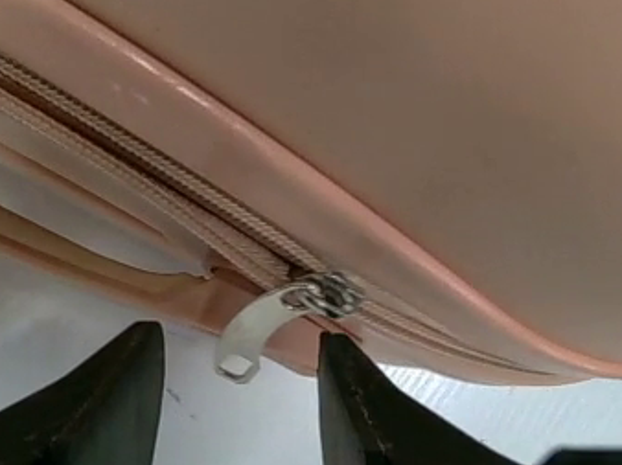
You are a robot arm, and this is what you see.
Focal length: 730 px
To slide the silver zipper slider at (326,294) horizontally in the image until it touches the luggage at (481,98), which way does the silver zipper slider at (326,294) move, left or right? Right
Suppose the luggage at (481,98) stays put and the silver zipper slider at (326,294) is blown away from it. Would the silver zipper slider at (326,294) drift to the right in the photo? No
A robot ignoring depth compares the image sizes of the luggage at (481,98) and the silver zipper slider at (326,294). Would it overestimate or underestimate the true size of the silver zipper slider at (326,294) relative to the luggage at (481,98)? Underestimate
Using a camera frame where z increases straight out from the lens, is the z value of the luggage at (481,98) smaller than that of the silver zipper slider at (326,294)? Yes
